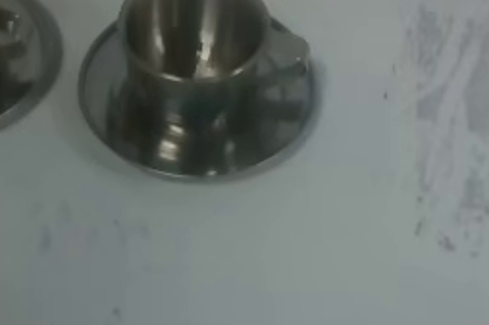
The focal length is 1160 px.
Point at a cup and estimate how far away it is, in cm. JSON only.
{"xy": [197, 31], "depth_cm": 45.4}
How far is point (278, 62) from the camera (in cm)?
45.1
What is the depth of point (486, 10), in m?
0.497
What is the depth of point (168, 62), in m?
0.455
